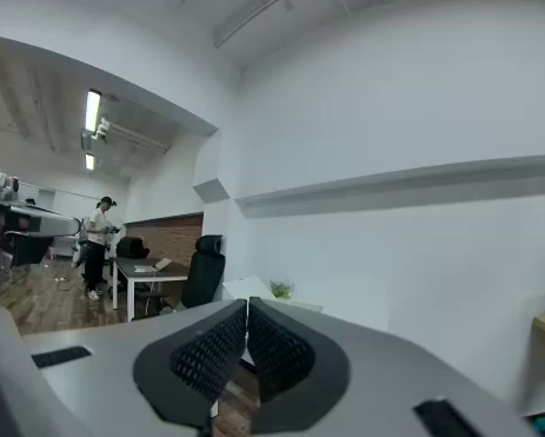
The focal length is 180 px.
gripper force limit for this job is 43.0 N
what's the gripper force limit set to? the gripper force limit is 43.0 N.
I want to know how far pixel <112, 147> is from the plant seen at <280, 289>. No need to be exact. roughly 4.7 m
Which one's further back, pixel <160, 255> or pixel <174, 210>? pixel <160, 255>
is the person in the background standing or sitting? standing
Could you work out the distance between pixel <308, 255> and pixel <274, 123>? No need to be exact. roughly 1.1 m
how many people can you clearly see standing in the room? there's one person standing.
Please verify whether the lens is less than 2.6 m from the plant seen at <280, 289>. yes
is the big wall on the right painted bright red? no, it's white
